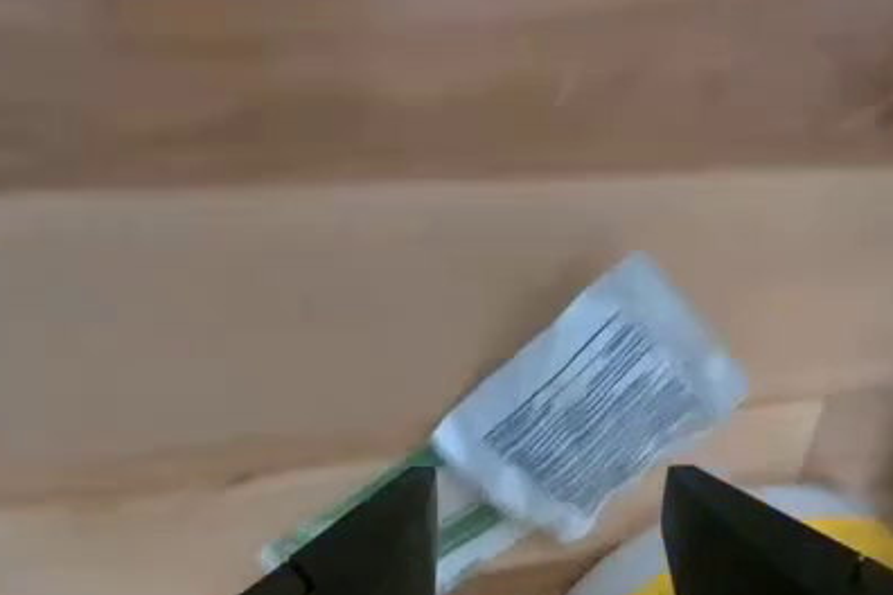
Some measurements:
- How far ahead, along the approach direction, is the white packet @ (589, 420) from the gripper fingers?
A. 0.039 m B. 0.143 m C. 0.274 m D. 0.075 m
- A
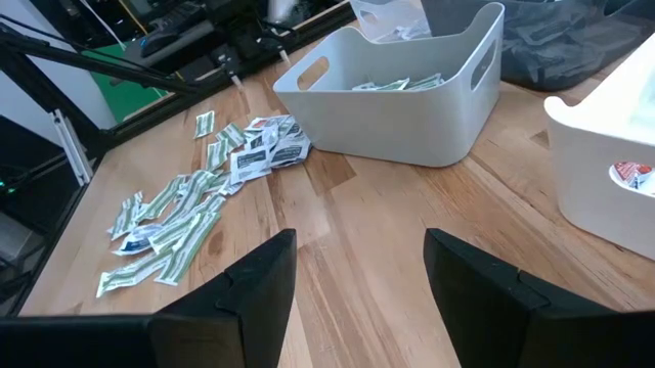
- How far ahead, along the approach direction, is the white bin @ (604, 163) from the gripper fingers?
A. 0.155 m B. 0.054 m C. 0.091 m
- B
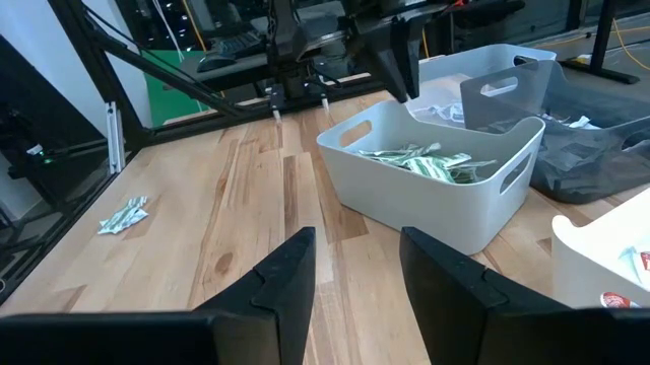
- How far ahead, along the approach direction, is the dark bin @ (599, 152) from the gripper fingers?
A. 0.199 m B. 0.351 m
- A
